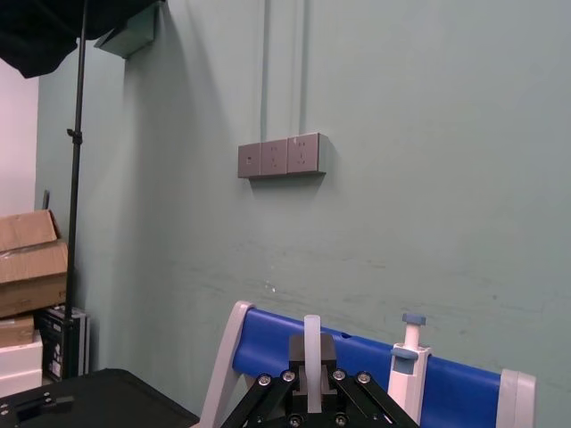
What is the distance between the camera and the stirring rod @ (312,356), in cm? 15.1 cm.
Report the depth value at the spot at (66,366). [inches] 43.8 in.
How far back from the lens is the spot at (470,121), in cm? 61.4 cm.
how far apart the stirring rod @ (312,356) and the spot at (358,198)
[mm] 623 mm.
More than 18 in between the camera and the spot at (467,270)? Yes.
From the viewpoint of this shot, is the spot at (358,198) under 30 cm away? No.
